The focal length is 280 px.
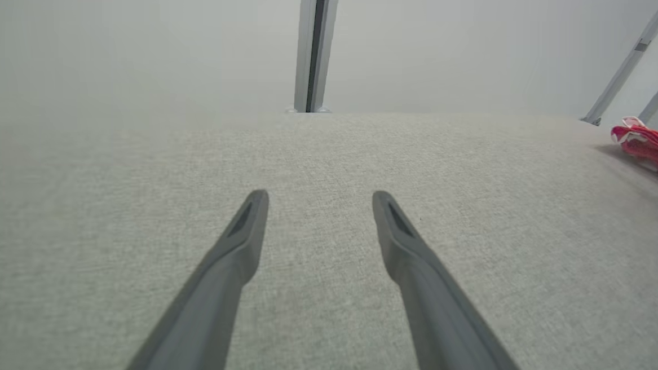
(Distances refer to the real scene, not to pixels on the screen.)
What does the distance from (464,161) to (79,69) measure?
61.6 centimetres

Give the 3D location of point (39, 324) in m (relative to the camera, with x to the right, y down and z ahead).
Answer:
(-0.122, 0.059, 0.110)

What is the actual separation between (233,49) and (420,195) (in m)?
0.476

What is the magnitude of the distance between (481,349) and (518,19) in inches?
33.53

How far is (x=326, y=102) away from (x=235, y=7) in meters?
0.267

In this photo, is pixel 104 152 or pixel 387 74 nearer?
pixel 104 152

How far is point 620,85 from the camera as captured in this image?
0.860 metres

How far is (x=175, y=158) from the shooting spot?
0.708 feet

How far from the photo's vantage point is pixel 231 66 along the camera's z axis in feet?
1.744

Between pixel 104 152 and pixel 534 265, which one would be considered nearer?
pixel 534 265

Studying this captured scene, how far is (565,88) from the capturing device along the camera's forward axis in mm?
831

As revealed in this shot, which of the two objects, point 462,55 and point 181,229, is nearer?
point 181,229

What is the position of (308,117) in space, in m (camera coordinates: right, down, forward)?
(-0.023, -0.075, 0.307)

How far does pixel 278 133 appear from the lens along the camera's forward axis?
266 millimetres

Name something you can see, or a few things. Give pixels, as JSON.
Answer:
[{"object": "garment", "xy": [653, 148]}]

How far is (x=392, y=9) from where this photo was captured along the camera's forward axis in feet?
1.837

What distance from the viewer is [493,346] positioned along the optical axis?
5.6 centimetres

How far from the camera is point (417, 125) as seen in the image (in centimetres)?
31.4
